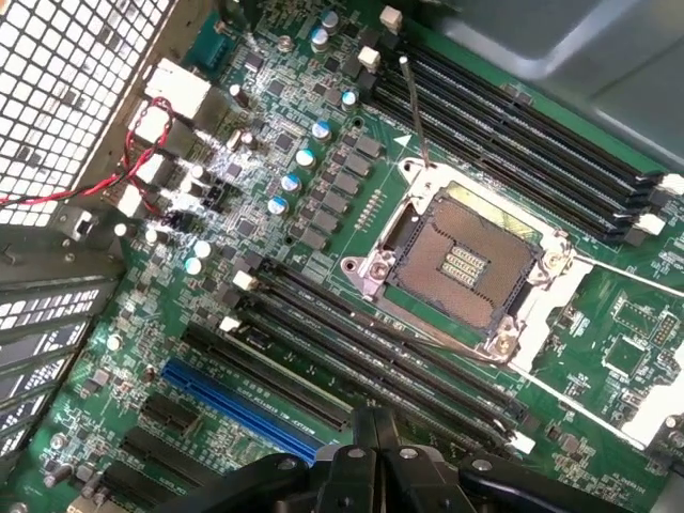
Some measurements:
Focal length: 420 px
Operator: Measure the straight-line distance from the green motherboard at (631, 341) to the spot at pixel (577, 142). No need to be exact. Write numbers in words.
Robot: Ten centimetres
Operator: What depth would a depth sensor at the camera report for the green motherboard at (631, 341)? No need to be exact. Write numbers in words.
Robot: Twenty-one centimetres
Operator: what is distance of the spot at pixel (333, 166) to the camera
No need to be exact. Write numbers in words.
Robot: Twenty-one centimetres
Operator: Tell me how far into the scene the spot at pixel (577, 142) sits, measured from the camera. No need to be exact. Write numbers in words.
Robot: Twenty centimetres
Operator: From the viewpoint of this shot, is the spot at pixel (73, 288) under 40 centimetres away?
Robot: Yep
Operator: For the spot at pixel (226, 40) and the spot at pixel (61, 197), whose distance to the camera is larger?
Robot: The spot at pixel (226, 40)
